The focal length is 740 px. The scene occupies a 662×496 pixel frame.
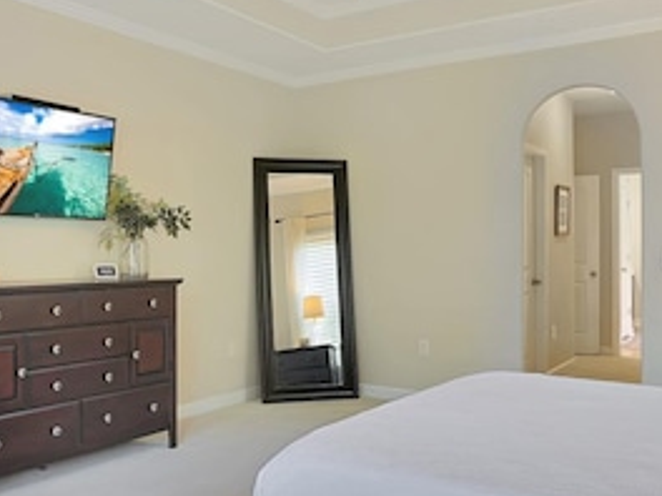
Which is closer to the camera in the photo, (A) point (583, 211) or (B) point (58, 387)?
(B) point (58, 387)

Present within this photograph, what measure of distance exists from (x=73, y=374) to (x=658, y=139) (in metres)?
3.98

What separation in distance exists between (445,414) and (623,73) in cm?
358

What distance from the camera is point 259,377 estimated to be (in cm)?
595

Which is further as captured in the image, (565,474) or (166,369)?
(166,369)

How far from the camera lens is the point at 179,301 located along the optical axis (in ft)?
17.0

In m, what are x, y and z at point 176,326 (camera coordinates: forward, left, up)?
(4.75, 1.03, -0.52)

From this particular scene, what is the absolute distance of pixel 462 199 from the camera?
5.90 m

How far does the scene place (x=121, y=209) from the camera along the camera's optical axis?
453cm

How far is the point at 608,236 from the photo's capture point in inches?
360

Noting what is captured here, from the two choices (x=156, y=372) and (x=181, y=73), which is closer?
(x=156, y=372)

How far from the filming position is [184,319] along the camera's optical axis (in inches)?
205

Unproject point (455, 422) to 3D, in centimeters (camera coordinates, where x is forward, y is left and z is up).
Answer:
(249, -37, -56)

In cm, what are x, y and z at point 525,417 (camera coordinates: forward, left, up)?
(262, -60, -56)

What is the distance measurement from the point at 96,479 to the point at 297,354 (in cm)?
248

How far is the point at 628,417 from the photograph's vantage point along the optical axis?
106 inches

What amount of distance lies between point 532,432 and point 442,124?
385cm

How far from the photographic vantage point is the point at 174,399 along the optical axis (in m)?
4.42

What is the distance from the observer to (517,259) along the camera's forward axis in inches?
226

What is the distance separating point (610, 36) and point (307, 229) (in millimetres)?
2465

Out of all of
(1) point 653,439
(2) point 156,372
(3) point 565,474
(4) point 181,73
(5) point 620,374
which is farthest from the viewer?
(5) point 620,374

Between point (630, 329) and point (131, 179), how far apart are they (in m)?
7.44

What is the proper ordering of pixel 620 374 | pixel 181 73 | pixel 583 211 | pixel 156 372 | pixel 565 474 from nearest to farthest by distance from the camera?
pixel 565 474 < pixel 156 372 < pixel 181 73 < pixel 620 374 < pixel 583 211
